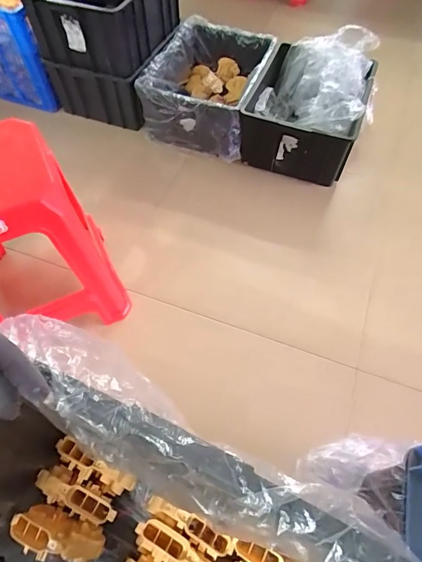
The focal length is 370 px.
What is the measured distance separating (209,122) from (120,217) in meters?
0.439

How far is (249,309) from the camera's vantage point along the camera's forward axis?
1.122m

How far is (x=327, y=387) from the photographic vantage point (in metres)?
1.149

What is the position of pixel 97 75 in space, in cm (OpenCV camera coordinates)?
(-39.2, -71.4, 128.7)

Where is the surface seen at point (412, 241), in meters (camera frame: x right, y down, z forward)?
(0.675, -0.133, 1.247)

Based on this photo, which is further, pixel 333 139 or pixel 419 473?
pixel 333 139

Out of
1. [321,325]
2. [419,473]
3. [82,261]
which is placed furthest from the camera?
[321,325]

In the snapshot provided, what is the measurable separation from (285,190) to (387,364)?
2.115 feet

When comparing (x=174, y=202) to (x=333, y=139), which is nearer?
(x=333, y=139)

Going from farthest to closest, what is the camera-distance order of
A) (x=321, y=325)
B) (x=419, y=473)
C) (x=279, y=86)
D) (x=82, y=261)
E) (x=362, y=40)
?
1. (x=279, y=86)
2. (x=362, y=40)
3. (x=321, y=325)
4. (x=82, y=261)
5. (x=419, y=473)

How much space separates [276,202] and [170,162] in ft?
1.362

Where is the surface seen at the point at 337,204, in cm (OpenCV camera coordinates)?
(43.8, -26.6, 128.5)

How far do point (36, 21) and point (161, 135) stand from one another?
525 mm

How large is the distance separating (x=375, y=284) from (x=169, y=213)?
70.5cm

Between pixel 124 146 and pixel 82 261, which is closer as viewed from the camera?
pixel 82 261

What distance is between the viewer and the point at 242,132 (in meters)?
1.258

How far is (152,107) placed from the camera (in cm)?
126.6

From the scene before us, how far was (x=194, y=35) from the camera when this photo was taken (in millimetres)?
1363

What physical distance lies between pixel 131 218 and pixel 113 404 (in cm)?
103.5

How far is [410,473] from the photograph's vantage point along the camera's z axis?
493 mm

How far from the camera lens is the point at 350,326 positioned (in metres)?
1.100

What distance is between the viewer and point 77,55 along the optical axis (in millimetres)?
1262

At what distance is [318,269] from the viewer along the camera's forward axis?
119.5cm
